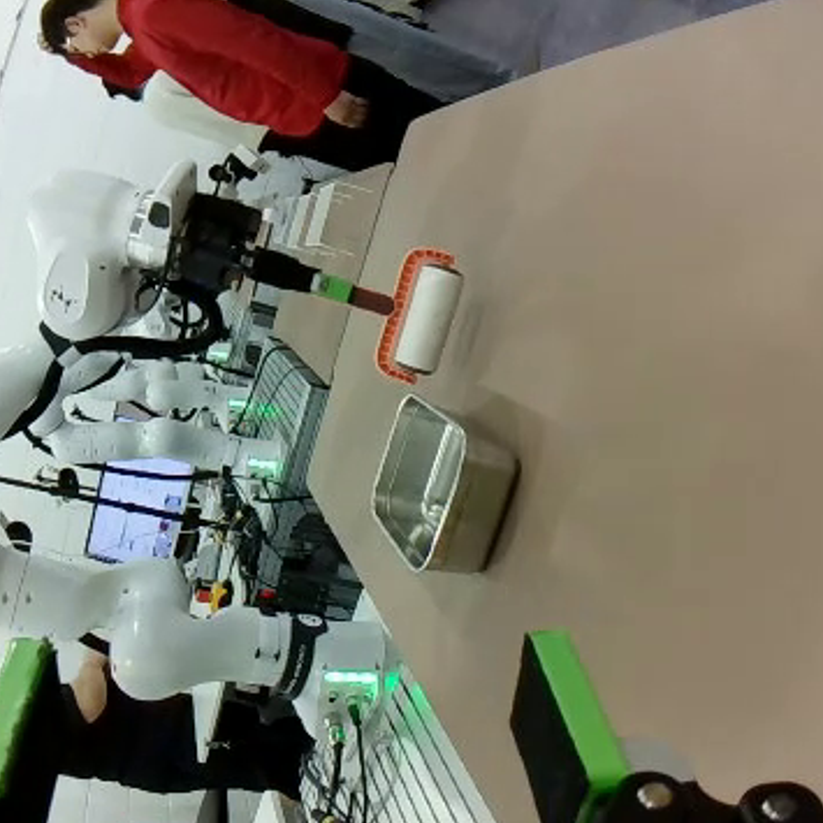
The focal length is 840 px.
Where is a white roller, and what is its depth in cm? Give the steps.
Location: (437, 288)
Opposite edges: (411, 370), (444, 266)
Size in the image = √((444 − 411)² + (370 − 266)²) = 109 px
Actual size ≈ 10.6 cm
Distance from the camera = focal length × actual size / size in the image = 840 × 10.6 / 109 = 81.7 cm
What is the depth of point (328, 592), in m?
2.321
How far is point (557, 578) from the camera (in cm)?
57.2
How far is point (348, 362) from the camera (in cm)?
125.3
